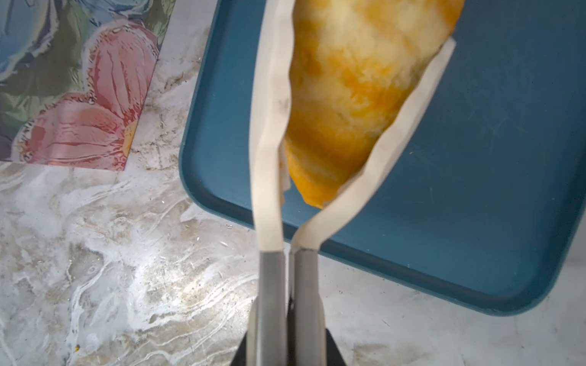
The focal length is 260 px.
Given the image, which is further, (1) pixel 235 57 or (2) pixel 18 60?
(1) pixel 235 57

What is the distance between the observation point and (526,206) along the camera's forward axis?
0.178 m

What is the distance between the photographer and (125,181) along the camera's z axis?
0.209m

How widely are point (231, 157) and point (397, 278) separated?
0.146 m

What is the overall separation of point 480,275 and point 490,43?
148mm

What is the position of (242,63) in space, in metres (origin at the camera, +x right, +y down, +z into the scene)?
(-0.039, -0.083, 0.197)

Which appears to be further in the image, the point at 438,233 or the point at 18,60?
the point at 438,233

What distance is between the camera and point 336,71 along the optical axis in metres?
0.098

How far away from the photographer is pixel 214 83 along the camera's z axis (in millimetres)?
199

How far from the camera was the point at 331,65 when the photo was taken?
0.097 metres

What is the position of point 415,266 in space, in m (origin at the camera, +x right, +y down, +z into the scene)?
(0.088, 0.057, 0.185)

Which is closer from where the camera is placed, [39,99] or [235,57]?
[39,99]

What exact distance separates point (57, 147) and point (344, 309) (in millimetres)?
217

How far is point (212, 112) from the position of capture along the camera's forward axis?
199 mm

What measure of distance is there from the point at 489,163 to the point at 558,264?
2.88 inches

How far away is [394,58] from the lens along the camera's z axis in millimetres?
95

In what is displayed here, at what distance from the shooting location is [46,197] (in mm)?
216
